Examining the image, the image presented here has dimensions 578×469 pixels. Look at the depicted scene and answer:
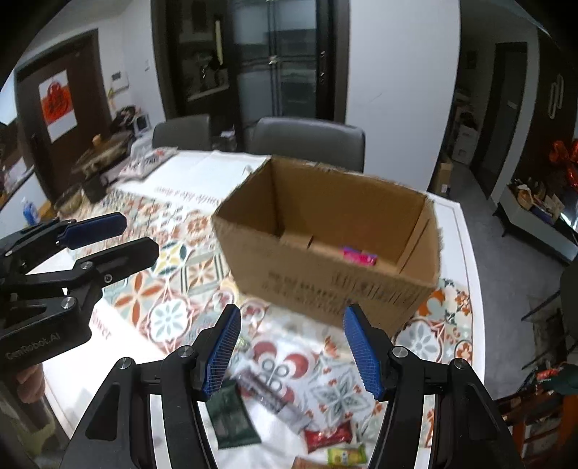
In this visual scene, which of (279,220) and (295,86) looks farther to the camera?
(295,86)

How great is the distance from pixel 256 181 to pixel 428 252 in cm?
23.0

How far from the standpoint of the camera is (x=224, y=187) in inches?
21.31

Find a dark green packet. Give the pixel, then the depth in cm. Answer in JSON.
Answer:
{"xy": [231, 415], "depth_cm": 20.1}

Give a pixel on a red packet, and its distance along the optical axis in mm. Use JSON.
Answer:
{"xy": [326, 438], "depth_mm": 177}

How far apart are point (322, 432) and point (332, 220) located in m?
0.296

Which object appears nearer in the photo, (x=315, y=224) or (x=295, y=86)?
(x=315, y=224)

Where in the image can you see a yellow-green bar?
(347, 455)

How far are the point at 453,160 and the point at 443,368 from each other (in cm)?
363.0

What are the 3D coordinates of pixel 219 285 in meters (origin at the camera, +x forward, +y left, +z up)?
(0.342, 0.117, -0.059)

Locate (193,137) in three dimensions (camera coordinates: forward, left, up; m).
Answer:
(0.798, 0.423, 0.472)

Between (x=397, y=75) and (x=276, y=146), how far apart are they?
2.794 ft

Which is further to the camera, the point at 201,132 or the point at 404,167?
the point at 404,167

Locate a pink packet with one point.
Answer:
[359, 257]

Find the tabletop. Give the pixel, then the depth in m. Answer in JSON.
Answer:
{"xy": [452, 231], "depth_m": 0.419}

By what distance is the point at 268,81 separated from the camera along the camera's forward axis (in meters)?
1.188

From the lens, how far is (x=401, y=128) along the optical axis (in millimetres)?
1025

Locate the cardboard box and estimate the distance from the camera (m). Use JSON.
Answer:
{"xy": [325, 267], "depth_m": 0.194}

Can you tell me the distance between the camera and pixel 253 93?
1.292 meters

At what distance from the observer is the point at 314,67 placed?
1022mm

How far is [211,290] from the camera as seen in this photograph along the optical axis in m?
0.335

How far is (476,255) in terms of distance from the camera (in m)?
1.284

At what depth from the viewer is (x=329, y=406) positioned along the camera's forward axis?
21.8cm
